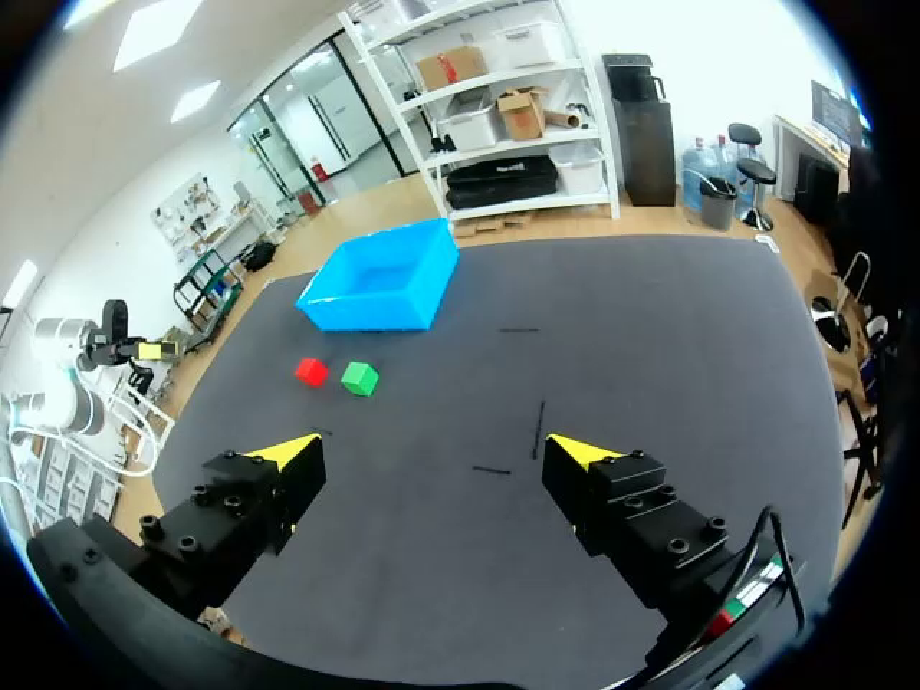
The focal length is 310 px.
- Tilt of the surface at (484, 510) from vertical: 90 deg
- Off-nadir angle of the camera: 44 deg
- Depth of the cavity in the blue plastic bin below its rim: 7.3 cm
